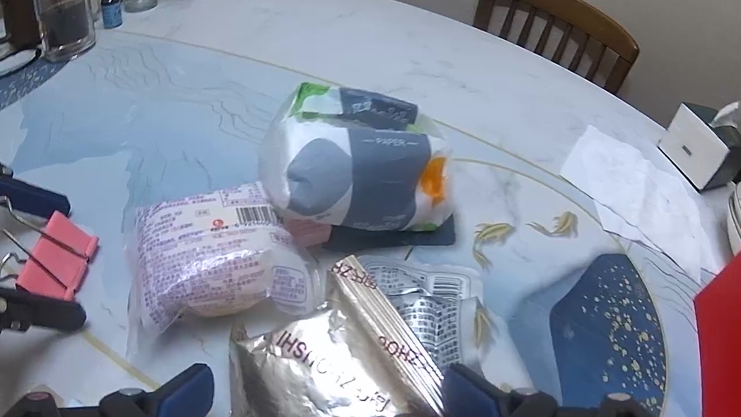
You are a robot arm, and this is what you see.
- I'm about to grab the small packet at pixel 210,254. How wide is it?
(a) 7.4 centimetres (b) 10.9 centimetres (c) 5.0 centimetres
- a
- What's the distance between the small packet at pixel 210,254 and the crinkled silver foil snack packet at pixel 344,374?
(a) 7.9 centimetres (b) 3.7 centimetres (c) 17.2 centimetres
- a
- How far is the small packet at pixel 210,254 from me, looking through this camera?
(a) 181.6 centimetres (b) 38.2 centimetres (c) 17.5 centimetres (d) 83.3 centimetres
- c
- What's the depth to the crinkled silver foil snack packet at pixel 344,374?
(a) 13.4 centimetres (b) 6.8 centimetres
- a
